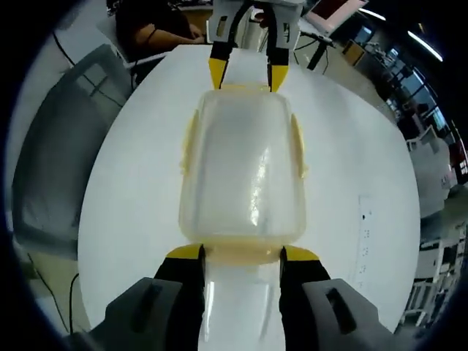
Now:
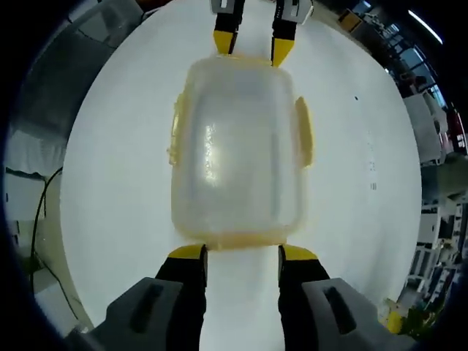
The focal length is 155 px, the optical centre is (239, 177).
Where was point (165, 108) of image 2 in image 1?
hidden
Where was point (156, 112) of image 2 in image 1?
hidden
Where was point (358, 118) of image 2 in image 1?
[358, 243]
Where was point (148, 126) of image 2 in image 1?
hidden
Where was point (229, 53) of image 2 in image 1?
moved
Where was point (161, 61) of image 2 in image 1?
[152, 204]
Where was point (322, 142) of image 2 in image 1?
hidden
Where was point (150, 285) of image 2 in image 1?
on the gripper
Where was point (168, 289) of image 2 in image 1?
on the gripper
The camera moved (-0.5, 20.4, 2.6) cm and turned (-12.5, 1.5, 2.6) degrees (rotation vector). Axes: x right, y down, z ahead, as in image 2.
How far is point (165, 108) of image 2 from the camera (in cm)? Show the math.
Match in image 1: hidden, so can't triangulate
Estimated depth ≈ 17.9 cm
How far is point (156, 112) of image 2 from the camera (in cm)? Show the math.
Match in image 1: hidden, so can't triangulate
Estimated depth ≈ 17.6 cm
